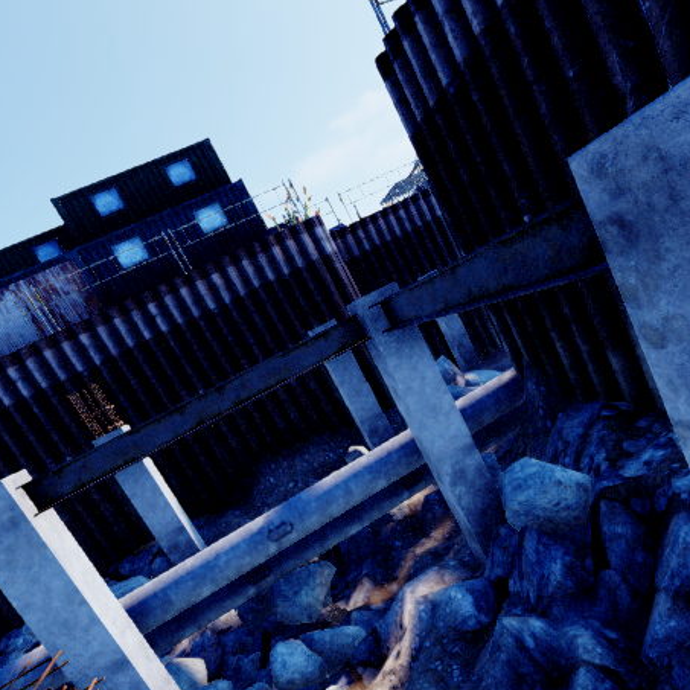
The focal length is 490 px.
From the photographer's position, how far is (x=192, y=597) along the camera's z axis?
25.3 ft

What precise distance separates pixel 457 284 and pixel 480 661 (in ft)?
12.9

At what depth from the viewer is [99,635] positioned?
5615 millimetres

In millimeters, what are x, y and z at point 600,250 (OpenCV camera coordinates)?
(1312, -476, 2424)

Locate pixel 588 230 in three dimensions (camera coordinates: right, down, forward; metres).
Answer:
(1.25, -0.58, 2.45)

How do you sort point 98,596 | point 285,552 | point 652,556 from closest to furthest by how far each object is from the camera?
point 652,556 < point 98,596 < point 285,552

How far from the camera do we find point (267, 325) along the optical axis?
1586cm

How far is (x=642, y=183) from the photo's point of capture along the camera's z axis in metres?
1.74

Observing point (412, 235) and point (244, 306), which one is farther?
point (412, 235)

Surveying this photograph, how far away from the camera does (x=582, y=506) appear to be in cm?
498

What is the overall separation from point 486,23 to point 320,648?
852 cm

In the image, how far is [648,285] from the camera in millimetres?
1891

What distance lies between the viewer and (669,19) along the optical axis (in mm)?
3783

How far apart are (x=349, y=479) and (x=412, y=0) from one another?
22.6 ft

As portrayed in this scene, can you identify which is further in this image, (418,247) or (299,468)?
(418,247)

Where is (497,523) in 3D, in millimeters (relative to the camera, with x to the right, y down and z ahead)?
(2168, 2531, 6469)

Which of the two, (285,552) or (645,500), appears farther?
(285,552)

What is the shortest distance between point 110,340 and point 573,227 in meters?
14.7

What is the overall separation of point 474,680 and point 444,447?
280cm

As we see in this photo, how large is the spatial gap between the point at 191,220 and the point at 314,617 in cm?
1393

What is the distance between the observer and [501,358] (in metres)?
20.2

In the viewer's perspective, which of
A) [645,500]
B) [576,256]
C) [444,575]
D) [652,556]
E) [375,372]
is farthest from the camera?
[375,372]

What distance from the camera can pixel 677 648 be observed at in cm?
326
